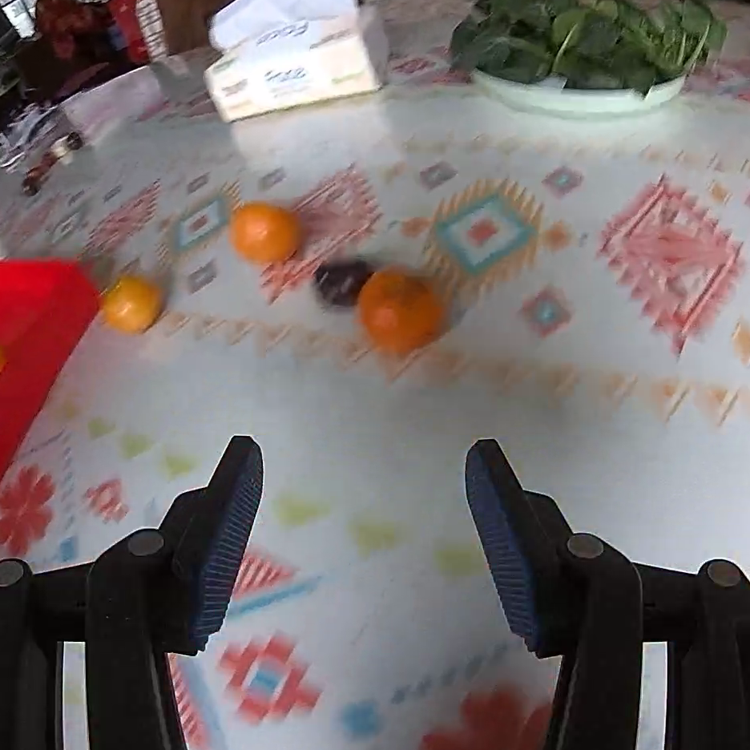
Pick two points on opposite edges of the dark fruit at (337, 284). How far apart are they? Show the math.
Real span: about 2.6 cm
Edges: (325, 305), (354, 256)
Span in the image = sqrt((354 - 325)^2 + (305 - 256)^2) = 57 px
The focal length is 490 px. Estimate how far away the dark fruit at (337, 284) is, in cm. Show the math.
Distance from the camera = focal length * real span / span in the image = 490 * 2.6 / 57 = 22.4 cm
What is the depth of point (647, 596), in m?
0.06
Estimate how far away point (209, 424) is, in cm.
20.1
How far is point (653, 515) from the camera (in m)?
0.13
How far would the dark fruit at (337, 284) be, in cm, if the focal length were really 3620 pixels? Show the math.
Distance from the camera = focal length * real span / span in the image = 3620 * 2.6 / 57 = 165.1 cm
